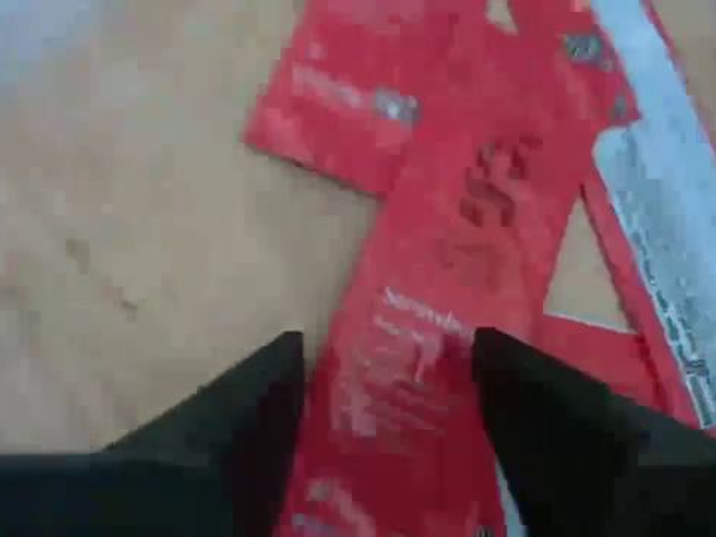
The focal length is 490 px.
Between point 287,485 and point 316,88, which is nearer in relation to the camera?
point 287,485

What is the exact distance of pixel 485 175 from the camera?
4.77 inches

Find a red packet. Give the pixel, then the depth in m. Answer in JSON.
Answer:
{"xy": [449, 255], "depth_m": 0.114}

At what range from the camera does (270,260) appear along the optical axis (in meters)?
0.110

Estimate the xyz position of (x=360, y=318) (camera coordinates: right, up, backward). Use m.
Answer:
(0.000, -0.011, -0.107)

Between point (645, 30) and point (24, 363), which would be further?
point (645, 30)

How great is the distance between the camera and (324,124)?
0.386 ft

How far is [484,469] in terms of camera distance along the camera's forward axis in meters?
0.105

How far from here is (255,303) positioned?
10.7 cm

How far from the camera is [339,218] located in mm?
116

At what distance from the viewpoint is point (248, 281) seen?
4.23 inches

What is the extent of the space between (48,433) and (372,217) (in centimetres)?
8.3

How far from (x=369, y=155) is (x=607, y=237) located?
0.065 meters

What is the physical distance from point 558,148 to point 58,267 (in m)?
0.123

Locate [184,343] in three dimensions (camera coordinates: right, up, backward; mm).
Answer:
(-37, -16, -103)

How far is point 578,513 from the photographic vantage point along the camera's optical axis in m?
0.068

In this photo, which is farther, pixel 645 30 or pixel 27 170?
pixel 645 30

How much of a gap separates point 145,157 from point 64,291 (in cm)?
3.4
